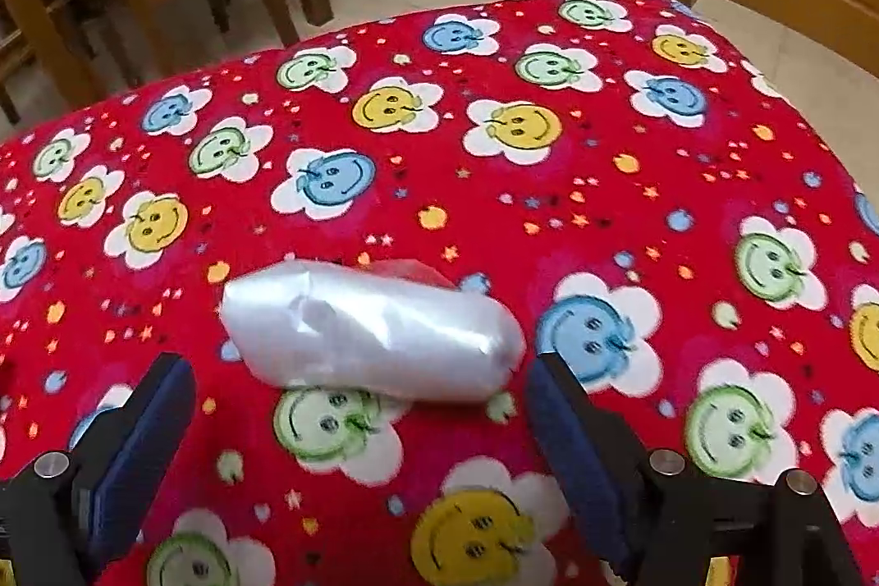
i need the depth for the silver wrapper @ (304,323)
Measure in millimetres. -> 117 millimetres.
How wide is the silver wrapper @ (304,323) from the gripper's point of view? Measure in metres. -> 0.027 metres.
